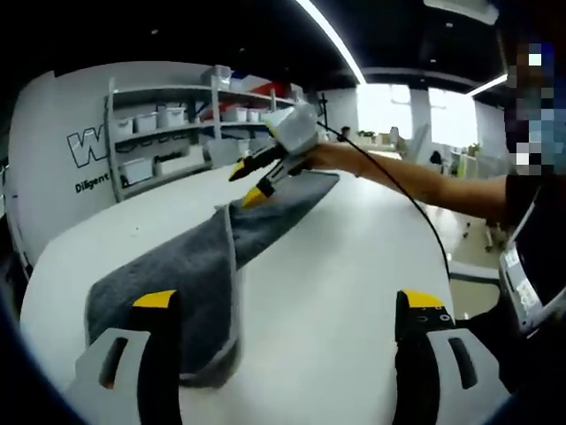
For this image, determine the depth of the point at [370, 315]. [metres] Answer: 0.140 metres
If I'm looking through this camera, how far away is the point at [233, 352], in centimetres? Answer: 11.6 centimetres
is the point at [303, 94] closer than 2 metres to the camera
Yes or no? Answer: no
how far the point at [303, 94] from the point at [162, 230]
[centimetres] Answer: 630.2 centimetres
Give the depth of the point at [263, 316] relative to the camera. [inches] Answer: 6.1 inches
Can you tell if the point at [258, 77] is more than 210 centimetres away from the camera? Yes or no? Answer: yes
